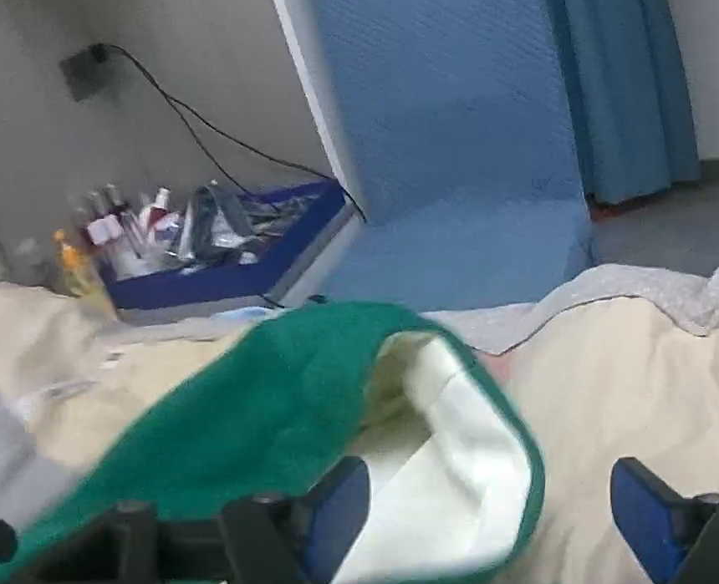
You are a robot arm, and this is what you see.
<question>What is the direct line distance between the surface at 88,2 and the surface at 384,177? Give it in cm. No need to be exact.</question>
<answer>92cm</answer>
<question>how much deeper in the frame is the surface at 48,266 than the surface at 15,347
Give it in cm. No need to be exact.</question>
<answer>62cm</answer>
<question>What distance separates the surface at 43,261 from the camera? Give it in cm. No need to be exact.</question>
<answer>121cm</answer>
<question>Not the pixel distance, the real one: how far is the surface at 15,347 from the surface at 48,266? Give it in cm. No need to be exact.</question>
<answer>69cm</answer>
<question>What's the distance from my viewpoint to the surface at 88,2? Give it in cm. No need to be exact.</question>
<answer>137cm</answer>
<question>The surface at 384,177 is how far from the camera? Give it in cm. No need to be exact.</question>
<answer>130cm</answer>
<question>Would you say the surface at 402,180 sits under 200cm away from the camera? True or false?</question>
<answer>True</answer>
